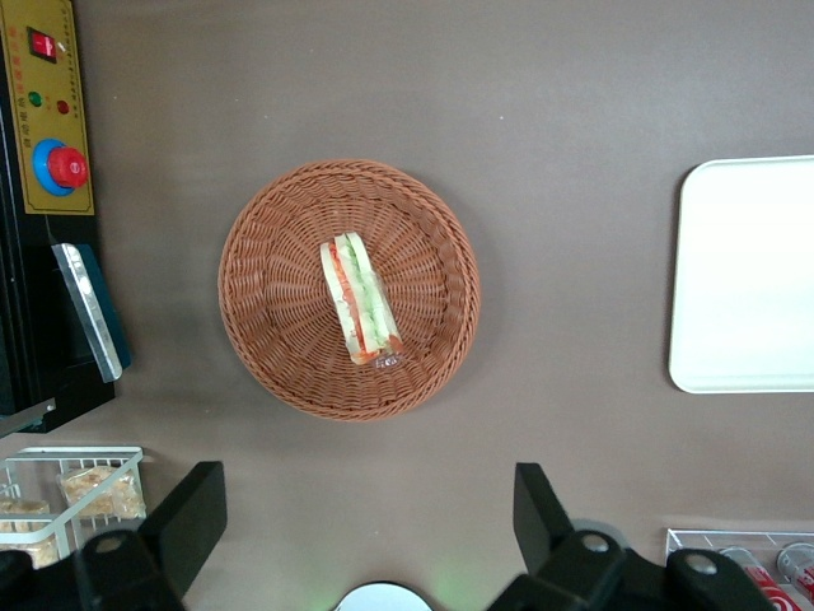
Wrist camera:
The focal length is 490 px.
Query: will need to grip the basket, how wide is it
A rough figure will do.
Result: 11 in.
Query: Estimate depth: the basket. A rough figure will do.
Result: 23 in.
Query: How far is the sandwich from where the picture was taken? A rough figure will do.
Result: 21 in.
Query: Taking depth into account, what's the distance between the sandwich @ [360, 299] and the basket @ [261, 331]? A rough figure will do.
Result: 6 in.
